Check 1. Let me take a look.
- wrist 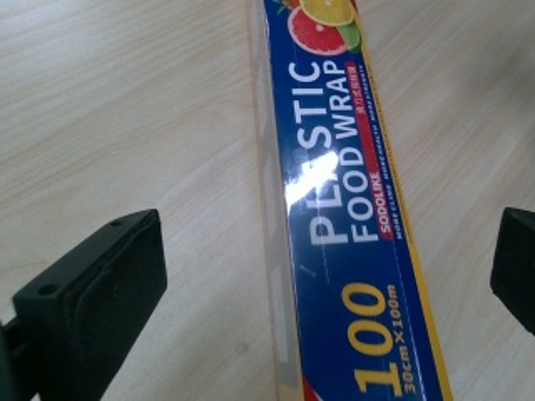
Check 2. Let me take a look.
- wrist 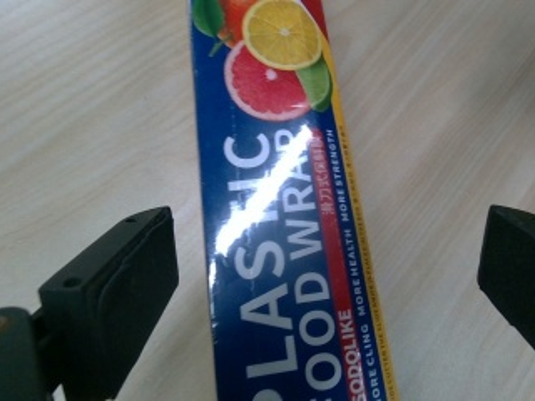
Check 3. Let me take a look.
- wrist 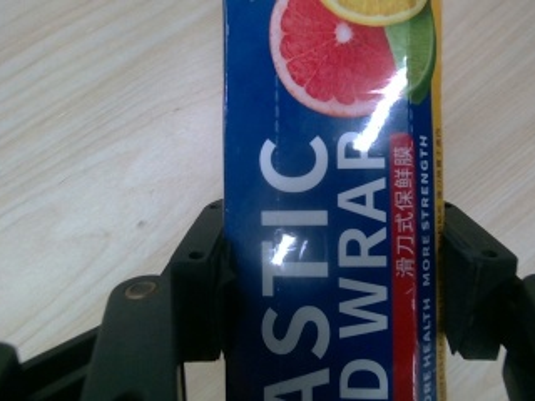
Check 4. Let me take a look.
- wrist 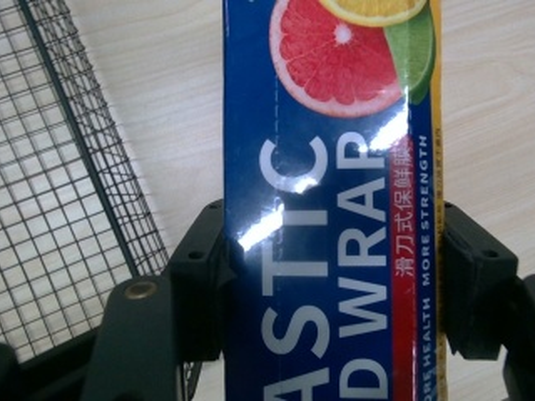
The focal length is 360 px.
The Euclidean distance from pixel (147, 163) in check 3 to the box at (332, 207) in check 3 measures 109 mm.
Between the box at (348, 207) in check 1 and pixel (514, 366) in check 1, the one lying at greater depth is pixel (514, 366) in check 1.
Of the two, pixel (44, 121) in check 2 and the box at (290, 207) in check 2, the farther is pixel (44, 121) in check 2.
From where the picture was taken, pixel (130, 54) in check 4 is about 248 mm away.
